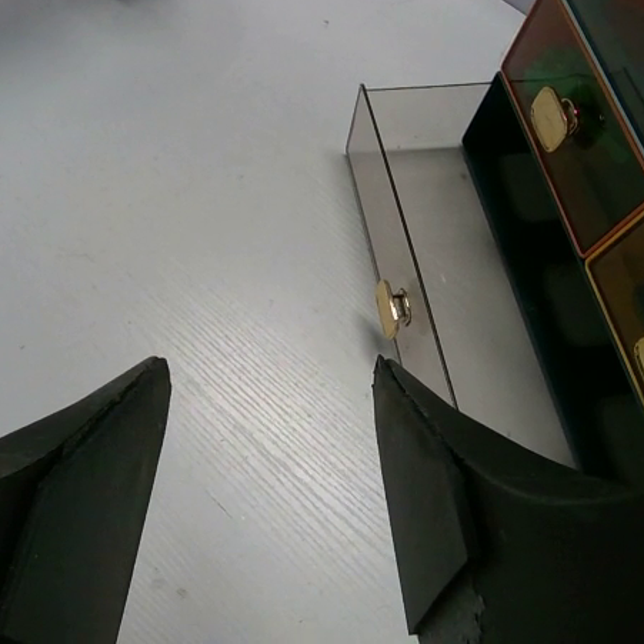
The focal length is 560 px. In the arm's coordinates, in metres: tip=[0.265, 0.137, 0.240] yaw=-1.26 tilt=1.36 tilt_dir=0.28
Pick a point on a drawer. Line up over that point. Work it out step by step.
Drawer: at (594, 166)
Spot straight below the gripper: (246, 498)
Offset right in the picture ≈ 0.194 m
Offset up in the picture ≈ 0.171 m
Picture right, in the arm's axes = (cos(yaw), sin(yaw)) = (cos(-1.26), sin(-1.26)) = (0.306, -0.952)
Picture up, in the arm's axes = (-sin(yaw), cos(yaw)) = (0.952, 0.306)
Move = offset right × picture right + offset up × picture up = 0.194 × (0.306, -0.952) + 0.171 × (0.952, 0.306) = (0.222, -0.132) m
New position = tip + move = (0.265, 0.137) + (0.222, -0.132) = (0.487, 0.005) m
Length of the move = √(0.222² + (-0.132)²) = 0.258 m
Lined up already (within 0.02 m)? 0.258 ≥ 0.02, so no
